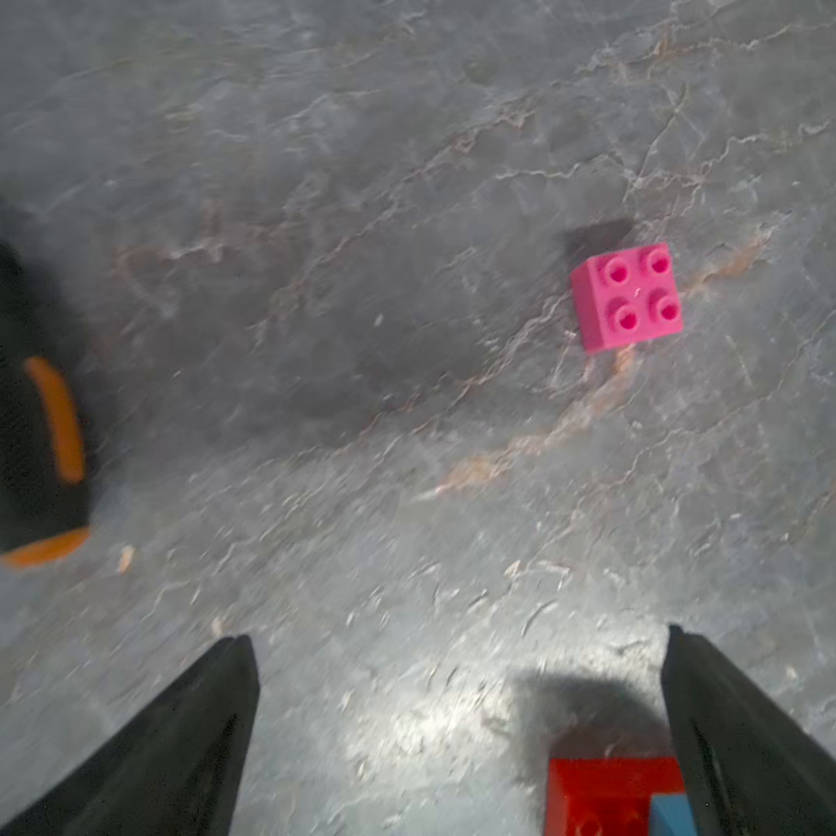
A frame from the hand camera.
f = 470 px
<question>Measuring how far the pink brick at pixel (627,297) is from the black-and-orange screwdriver at pixel (8,391), with the tape's end hooked on the pink brick at pixel (627,297), which way does the tape run across the photo: left or right?
a) right
b) left</question>
<answer>b</answer>
<question>Which direction should a lid resting on the black-and-orange screwdriver at pixel (8,391) be shifted in the image to cover the pink brick at pixel (627,297) instead, left or right?
a) right
b) left</question>
<answer>a</answer>
